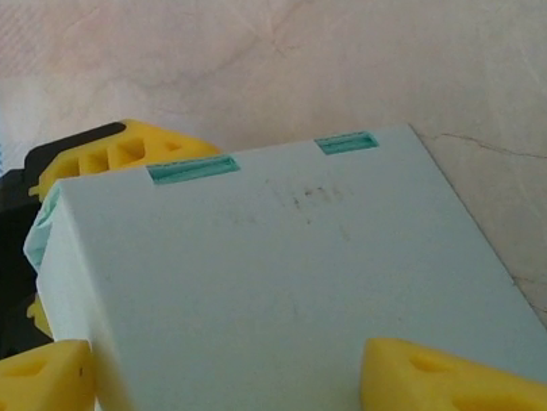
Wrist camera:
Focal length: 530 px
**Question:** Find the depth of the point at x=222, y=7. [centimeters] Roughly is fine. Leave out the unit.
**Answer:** 21

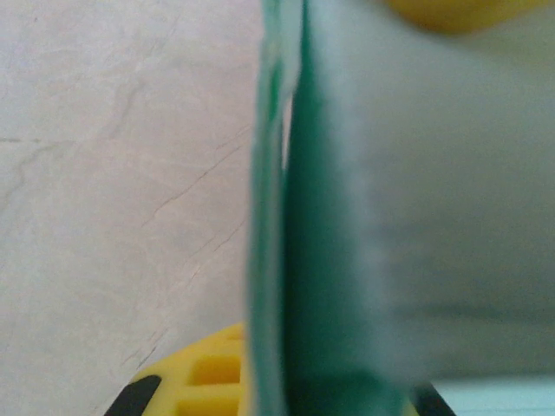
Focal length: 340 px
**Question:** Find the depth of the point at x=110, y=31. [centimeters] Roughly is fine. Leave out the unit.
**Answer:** 19

